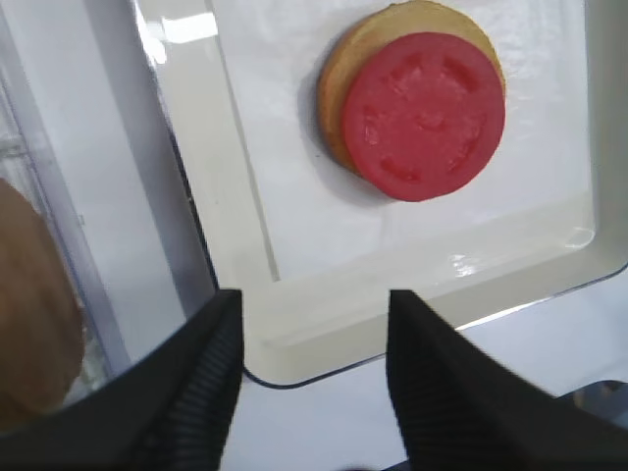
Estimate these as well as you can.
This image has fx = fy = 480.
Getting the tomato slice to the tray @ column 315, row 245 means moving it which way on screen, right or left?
Left

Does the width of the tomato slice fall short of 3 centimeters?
Nope

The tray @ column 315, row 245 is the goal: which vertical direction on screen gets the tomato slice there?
Down

